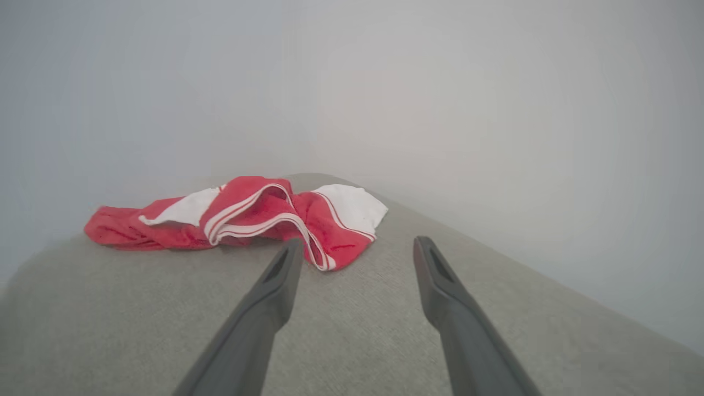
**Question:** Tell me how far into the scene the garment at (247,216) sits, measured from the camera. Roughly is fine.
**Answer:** 319 millimetres

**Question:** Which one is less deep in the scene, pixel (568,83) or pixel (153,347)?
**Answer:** pixel (153,347)

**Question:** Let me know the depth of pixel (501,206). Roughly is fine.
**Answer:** 451 millimetres

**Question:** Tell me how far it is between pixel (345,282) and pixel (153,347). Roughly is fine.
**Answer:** 172 millimetres

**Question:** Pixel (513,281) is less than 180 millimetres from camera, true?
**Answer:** no

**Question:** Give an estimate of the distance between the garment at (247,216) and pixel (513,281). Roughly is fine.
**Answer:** 312 millimetres

